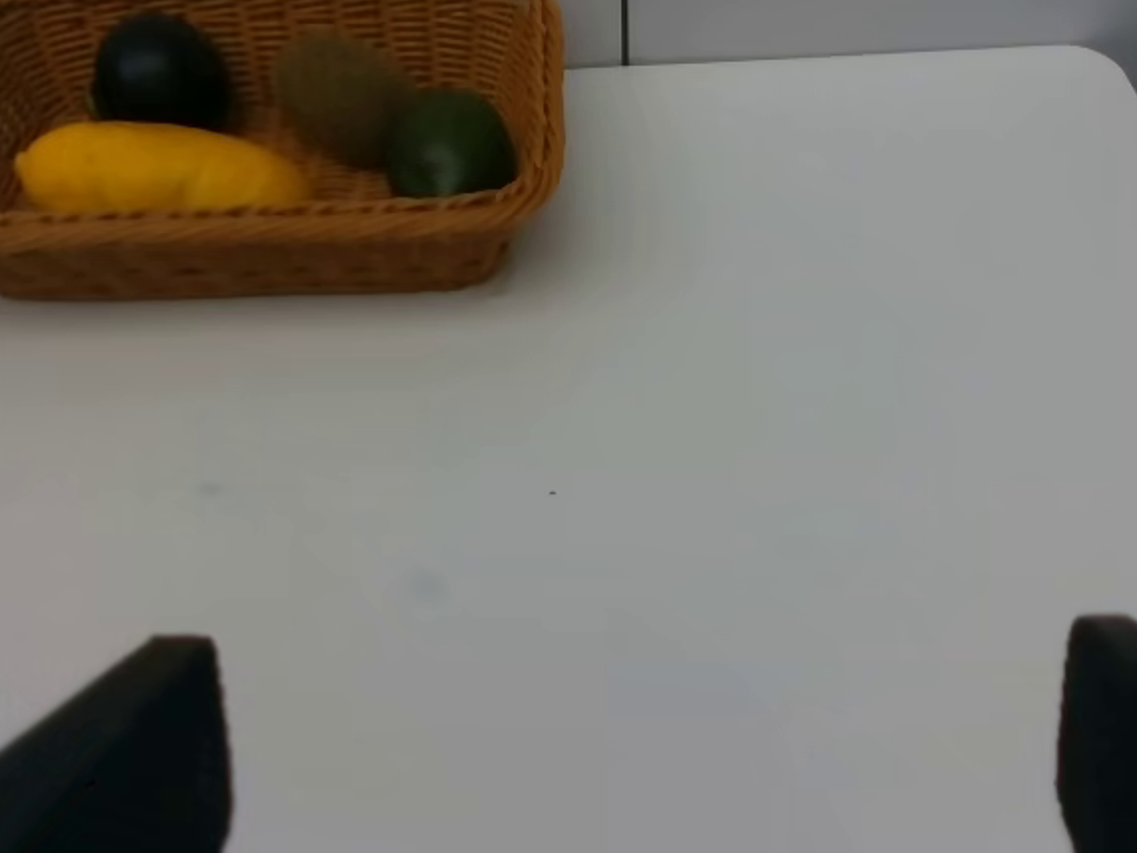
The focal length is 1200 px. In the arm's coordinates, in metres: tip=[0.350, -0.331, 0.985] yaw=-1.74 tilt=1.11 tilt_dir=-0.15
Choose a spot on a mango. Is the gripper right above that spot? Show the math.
Mango: pixel (150, 170)
Spot straight below the gripper: below the image
Error right in the image ≈ -0.194 m
Error up in the image ≈ 0.329 m
Image right, in the arm's axes = (cos(yaw), sin(yaw)) = (cos(-1.74), sin(-1.74)) = (-0.168, -0.986)
Image up, in the arm's axes = (-sin(yaw), cos(yaw)) = (0.986, -0.168)
Move = error right × image right + error up × image up = -0.194 × (-0.168, -0.986) + 0.329 × (0.986, -0.168) = (0.357, 0.136) m
Goal = tip + move = (0.350, -0.331) + (0.357, 0.136) = (0.707, -0.195) m
Distance to move = √(0.357² + 0.136²) = 0.382 m
Lined up (within 0.02 m)? 0.382 ≥ 0.02, so no
